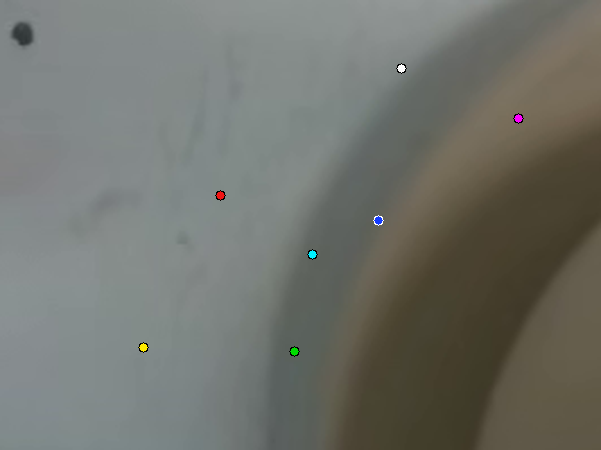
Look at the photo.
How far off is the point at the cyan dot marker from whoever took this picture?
11.8 cm.

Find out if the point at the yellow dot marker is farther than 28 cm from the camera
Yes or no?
No.

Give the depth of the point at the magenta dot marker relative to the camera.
11.5 cm.

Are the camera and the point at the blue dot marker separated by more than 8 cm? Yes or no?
Yes.

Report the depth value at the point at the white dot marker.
11.3 cm.

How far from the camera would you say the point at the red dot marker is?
11.5 cm.

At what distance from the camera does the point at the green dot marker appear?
12.1 cm.

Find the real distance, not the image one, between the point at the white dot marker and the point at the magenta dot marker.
1.3 cm.

